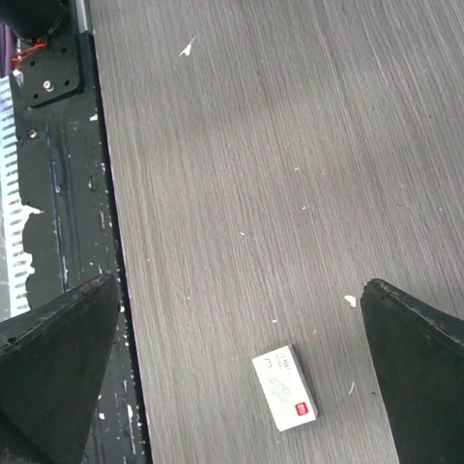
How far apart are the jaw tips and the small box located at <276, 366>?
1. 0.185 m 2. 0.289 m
1.
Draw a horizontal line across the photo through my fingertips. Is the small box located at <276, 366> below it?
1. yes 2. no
1.
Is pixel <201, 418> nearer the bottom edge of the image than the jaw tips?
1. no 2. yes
2.
